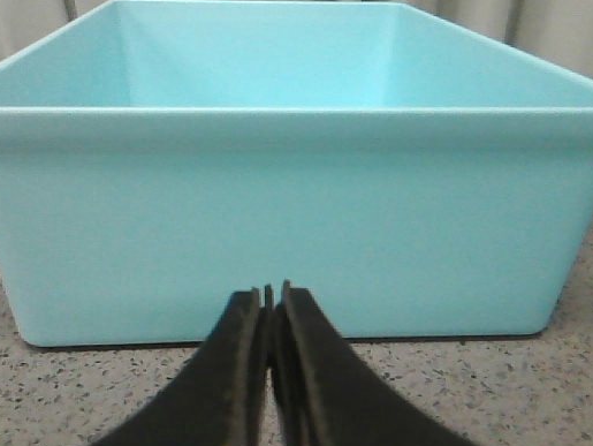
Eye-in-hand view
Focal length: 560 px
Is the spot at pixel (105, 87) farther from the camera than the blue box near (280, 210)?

yep

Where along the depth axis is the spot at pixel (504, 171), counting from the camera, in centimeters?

roughly 20.0 centimeters

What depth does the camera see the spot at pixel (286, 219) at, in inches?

roughly 8.0 inches

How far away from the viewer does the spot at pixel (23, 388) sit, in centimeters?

roughly 20.8 centimeters

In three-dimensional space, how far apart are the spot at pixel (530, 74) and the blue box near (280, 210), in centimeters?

roughly 14.6 centimeters

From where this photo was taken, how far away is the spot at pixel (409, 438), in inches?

roughly 2.7 inches

